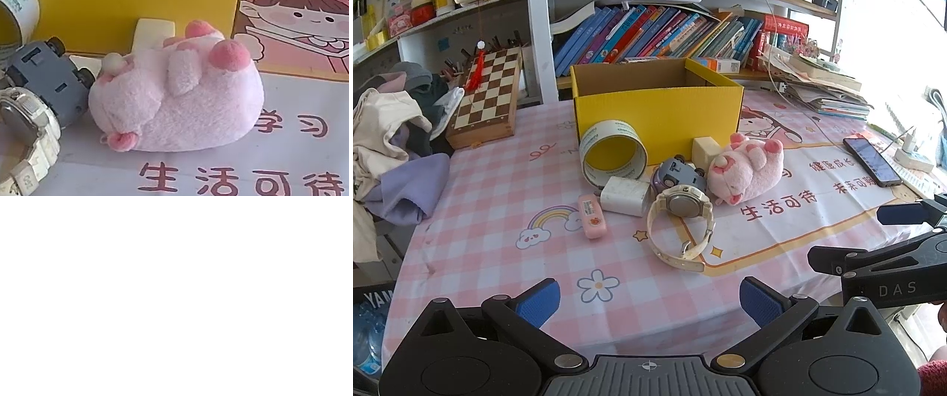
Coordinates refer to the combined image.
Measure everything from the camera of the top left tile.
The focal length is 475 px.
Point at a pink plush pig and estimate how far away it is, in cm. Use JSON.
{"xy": [178, 101], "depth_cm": 27.4}
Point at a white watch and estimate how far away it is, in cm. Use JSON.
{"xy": [2, 153], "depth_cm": 30.3}
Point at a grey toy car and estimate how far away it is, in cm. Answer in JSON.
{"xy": [51, 88], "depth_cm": 29.7}
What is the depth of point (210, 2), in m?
0.35
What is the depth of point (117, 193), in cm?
28.7
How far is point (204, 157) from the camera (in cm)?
31.4
